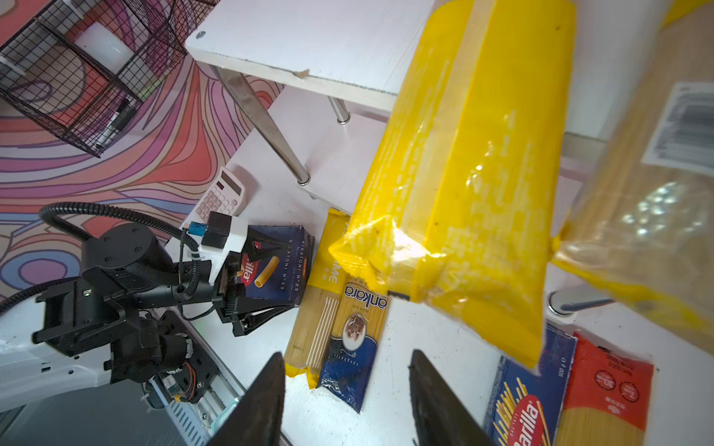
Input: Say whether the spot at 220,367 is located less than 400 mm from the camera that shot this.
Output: No
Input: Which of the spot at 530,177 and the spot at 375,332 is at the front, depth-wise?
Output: spot at 530,177
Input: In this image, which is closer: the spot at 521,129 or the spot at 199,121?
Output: spot at 521,129
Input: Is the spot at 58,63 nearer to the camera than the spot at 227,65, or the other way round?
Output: spot at 227,65
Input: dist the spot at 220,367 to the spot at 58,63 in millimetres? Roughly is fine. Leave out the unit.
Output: 593
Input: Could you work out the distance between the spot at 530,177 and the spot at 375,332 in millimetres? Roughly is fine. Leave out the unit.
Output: 378
